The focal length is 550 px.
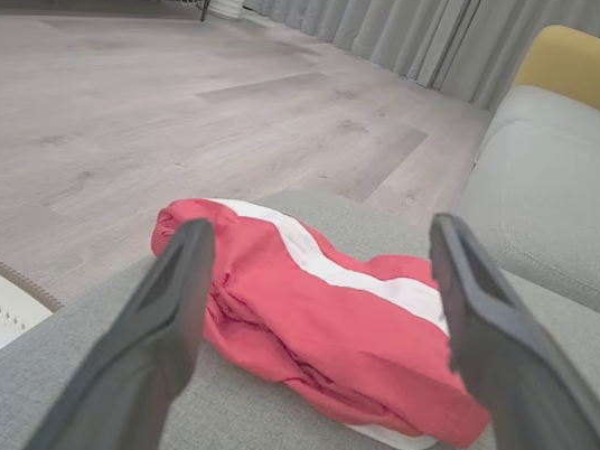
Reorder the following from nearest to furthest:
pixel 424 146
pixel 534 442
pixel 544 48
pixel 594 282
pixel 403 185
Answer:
1. pixel 534 442
2. pixel 594 282
3. pixel 403 185
4. pixel 424 146
5. pixel 544 48

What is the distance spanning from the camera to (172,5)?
3240mm

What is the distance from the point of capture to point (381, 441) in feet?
0.973

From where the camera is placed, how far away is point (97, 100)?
157.8cm

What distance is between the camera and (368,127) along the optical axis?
2.292 metres

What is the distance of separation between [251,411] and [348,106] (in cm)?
230.0

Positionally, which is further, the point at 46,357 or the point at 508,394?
the point at 46,357

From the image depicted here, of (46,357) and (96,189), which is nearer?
(46,357)

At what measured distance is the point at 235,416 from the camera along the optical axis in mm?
289

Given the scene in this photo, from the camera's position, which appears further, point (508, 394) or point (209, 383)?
point (209, 383)

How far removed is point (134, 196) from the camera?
1.183 metres

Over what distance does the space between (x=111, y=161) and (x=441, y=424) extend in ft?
3.760

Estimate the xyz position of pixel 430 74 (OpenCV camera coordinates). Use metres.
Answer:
(0.913, -1.053, 3.735)

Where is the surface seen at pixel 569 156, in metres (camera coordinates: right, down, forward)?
(0.624, -0.159, 1.236)

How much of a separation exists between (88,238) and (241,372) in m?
0.780

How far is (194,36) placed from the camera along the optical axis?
2.673 metres

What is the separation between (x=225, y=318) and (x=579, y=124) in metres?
1.875

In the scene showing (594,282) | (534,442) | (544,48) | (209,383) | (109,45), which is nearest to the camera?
(534,442)

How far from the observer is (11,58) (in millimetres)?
1626

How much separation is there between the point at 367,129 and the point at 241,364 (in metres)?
2.026

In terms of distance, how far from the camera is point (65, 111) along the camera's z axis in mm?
1434

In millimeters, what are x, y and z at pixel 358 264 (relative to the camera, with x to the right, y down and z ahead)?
(46, 30, 425)

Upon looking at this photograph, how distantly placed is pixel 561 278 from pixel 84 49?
5.934 ft
